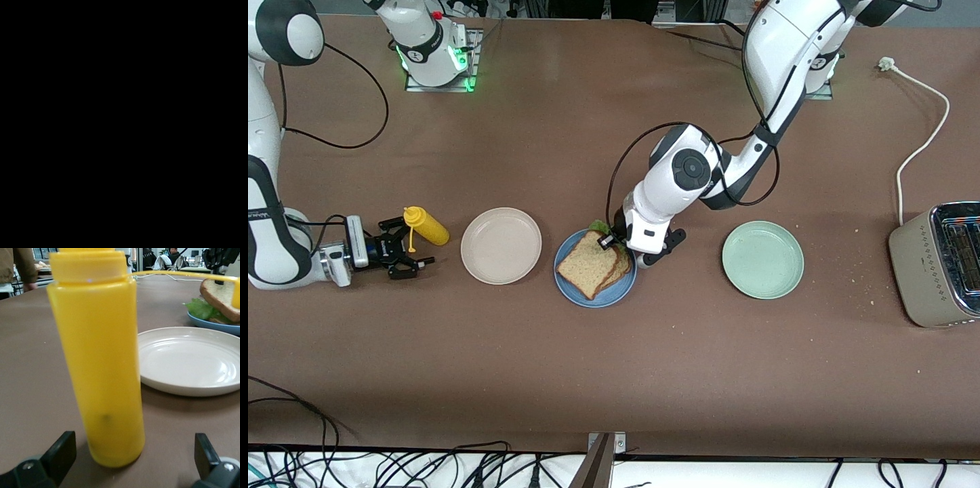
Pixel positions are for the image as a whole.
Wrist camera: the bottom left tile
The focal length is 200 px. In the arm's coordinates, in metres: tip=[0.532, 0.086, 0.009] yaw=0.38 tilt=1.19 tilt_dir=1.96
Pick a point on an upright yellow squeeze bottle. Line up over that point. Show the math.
Upright yellow squeeze bottle: pixel (97, 351)
Going straight down, the gripper lands at: (137, 436)
Gap right in the image ~ -0.016 m
Gap up in the image ~ -0.018 m, ignoring height (the point only appears above the landing spot because of the viewpoint)
Image right, in the arm's axes = (cos(yaw), sin(yaw)) = (cos(0.38), sin(0.38)) = (0.929, 0.371)
Image up, in the arm's axes = (-sin(yaw), cos(yaw)) = (-0.371, 0.929)
Move = gap right * image right + gap up * image up = -0.016 * (0.929, 0.371) + (-0.018) * (-0.371, 0.929) = (-0.008, -0.023) m
New position = tip + move = (0.532, 0.086) + (-0.008, -0.023) = (0.524, 0.063) m
Length of the move = sqrt((-0.008)**2 + (-0.023)**2) = 0.024 m
Lined up before moving (within 0.02 m)? 0.024 >= 0.02, so no
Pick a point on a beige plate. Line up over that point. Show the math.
Beige plate: pixel (199, 359)
Going straight down, the gripper lands at: (137, 436)
Gap right in the image ~ 0.087 m
Gap up in the image ~ 0.160 m
Image right, in the arm's axes = (cos(yaw), sin(yaw)) = (cos(0.38), sin(0.38)) = (0.929, 0.371)
Image up, in the arm's axes = (-sin(yaw), cos(yaw)) = (-0.371, 0.929)
Move = gap right * image right + gap up * image up = 0.087 * (0.929, 0.371) + 0.160 * (-0.371, 0.929) = (0.021, 0.181) m
New position = tip + move = (0.532, 0.086) + (0.021, 0.181) = (0.553, 0.267) m
Length of the move = sqrt(0.021**2 + 0.181**2) = 0.182 m
Lined up before moving (within 0.02 m)? 0.182 >= 0.02, so no
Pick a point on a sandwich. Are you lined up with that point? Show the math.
Sandwich: pixel (223, 299)
Going straight down, the gripper lands at: (137, 436)
Gap right in the image ~ 0.168 m
Gap up in the image ~ 0.318 m
Image right, in the arm's axes = (cos(yaw), sin(yaw)) = (cos(0.38), sin(0.38)) = (0.929, 0.371)
Image up, in the arm's axes = (-sin(yaw), cos(yaw)) = (-0.371, 0.929)
Move = gap right * image right + gap up * image up = 0.168 * (0.929, 0.371) + 0.318 * (-0.371, 0.929) = (0.038, 0.358) m
New position = tip + move = (0.532, 0.086) + (0.038, 0.358) = (0.570, 0.444) m
Length of the move = sqrt(0.038**2 + 0.358**2) = 0.360 m
Lined up (within 0.02 m)? 0.360 >= 0.02, so no
